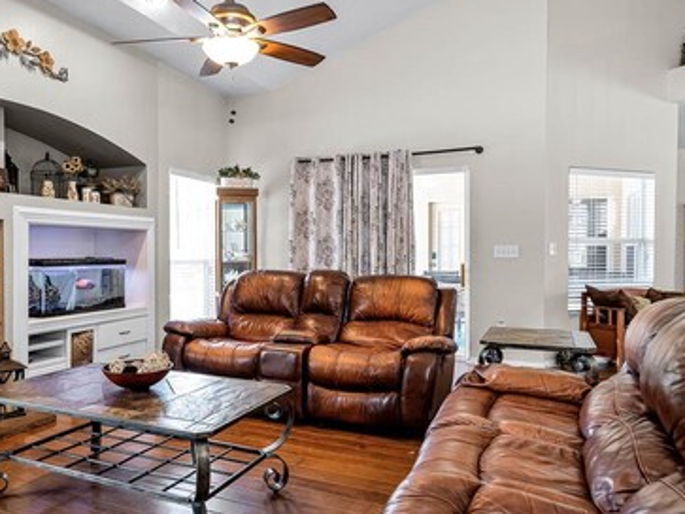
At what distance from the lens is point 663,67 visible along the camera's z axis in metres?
5.95

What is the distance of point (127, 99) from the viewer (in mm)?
5057

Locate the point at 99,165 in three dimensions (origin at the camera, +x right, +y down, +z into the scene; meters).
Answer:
(-2.48, -0.93, 5.48)

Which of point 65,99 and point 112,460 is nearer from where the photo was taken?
point 112,460

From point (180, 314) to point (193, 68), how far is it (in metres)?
2.65

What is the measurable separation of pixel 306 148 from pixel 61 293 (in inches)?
125

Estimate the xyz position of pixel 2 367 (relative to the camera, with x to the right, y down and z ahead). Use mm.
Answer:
(-2243, 730, 3480)

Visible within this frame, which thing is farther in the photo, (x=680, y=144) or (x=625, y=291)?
(x=680, y=144)

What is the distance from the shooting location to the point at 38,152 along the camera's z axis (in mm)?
4907

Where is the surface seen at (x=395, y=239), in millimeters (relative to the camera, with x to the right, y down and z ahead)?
(521, -184, 5925)

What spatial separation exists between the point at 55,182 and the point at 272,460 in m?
3.18

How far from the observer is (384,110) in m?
6.20

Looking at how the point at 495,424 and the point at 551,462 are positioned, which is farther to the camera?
the point at 495,424

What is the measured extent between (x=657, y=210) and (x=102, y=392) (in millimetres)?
5568

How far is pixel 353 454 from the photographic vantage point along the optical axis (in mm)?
3322

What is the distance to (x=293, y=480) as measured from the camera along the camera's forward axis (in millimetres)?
2881

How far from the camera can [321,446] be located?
3422 millimetres

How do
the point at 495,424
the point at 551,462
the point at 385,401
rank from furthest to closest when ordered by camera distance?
1. the point at 385,401
2. the point at 495,424
3. the point at 551,462

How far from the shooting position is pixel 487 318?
19.2 feet

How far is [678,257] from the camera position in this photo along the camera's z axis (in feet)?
25.8

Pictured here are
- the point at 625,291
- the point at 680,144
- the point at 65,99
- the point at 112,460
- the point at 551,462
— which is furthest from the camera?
the point at 680,144

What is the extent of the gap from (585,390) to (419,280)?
70.4 inches

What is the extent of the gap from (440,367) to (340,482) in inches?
43.3
